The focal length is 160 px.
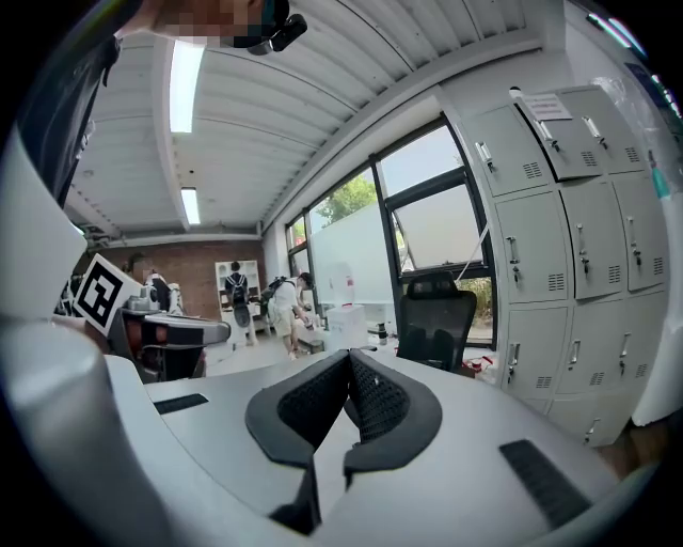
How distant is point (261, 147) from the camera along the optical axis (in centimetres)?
156.9

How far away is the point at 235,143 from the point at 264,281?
3178 millimetres

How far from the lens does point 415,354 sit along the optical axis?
0.898m

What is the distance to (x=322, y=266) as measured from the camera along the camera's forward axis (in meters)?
2.680

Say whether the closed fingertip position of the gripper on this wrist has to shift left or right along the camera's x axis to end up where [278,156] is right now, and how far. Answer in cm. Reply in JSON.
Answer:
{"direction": "left", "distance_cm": 91.9}

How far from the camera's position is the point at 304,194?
2404mm

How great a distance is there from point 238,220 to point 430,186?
12.999ft

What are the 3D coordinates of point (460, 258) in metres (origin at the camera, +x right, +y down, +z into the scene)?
(1.068, -0.127, 1.328)

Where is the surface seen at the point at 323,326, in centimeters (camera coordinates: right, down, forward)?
(-37.2, 88.9, 251.2)

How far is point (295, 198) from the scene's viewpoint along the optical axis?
2.560m

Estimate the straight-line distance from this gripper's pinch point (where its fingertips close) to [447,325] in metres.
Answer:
0.980

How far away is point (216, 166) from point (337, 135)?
166.1 centimetres

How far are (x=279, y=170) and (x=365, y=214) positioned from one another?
1.501m

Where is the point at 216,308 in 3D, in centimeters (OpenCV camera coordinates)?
(-304.6, 85.5, 309.5)

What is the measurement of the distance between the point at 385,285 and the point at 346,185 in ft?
4.950

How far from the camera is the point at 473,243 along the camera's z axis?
1.215 m

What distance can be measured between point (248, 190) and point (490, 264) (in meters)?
3.402

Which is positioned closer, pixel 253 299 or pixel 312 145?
pixel 312 145

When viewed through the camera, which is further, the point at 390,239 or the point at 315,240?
the point at 315,240

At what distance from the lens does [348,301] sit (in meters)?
1.561

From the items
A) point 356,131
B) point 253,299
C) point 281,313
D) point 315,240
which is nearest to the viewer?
point 356,131

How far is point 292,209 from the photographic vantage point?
9.380 feet

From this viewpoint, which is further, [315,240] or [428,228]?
[315,240]

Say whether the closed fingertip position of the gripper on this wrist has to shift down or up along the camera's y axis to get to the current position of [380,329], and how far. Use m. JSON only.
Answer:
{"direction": "down", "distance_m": 0.558}

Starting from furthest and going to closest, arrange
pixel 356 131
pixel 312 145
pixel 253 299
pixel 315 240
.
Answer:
1. pixel 253 299
2. pixel 315 240
3. pixel 312 145
4. pixel 356 131

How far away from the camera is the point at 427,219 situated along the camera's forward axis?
147.2 cm

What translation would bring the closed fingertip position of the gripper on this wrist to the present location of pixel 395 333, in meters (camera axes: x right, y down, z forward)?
(0.552, 0.648, 1.594)
